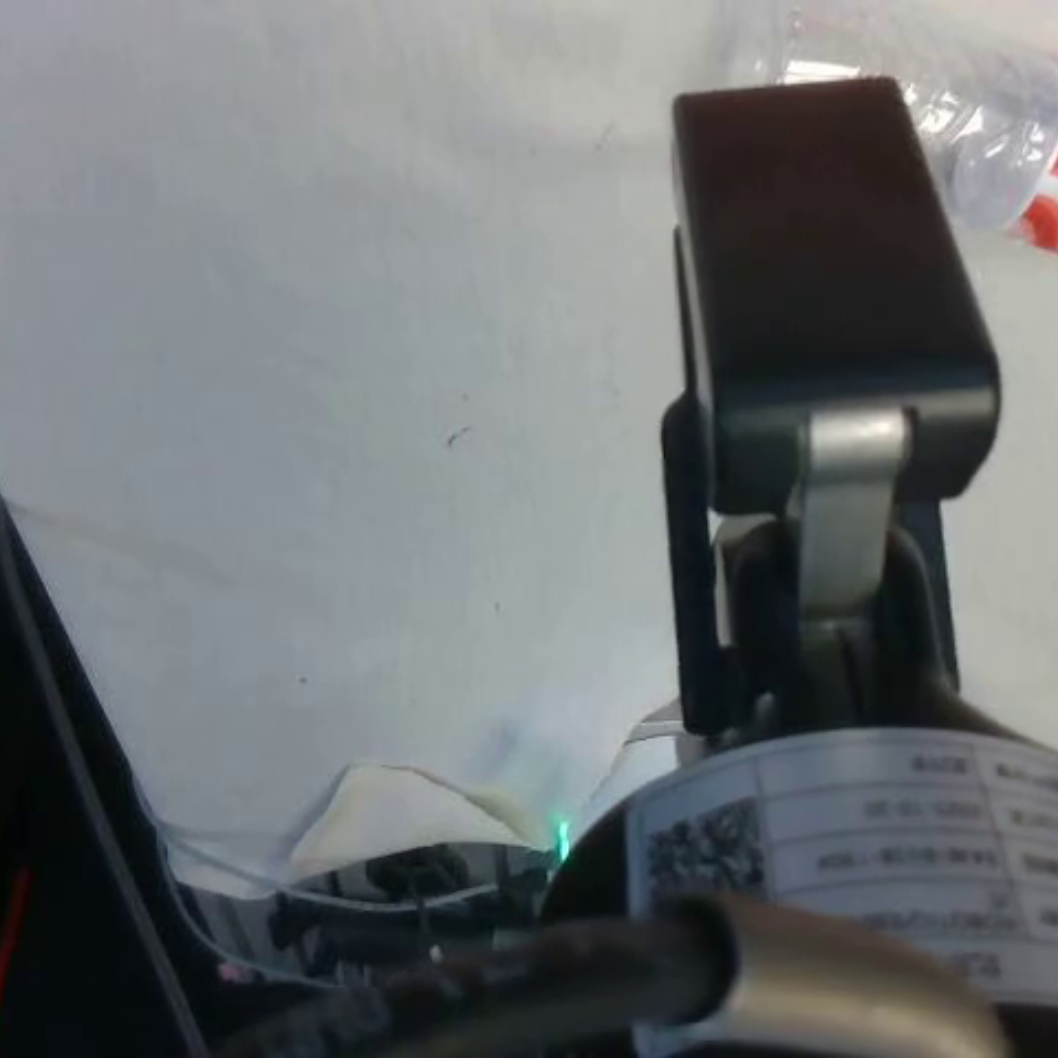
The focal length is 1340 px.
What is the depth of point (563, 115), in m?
0.525
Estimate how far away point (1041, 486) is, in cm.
67.7
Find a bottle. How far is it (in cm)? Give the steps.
Pixel: (1052, 155)
Endpoints: (979, 226), (1038, 53)
Span in the image = √((1038 - 979)² + (226 - 53)²) = 183 px
Actual span ≈ 6.3 cm
Distance = focal length · actual span / span in the image = 1340 · 6.3 / 183 = 46.1 cm
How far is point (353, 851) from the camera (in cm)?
89.2
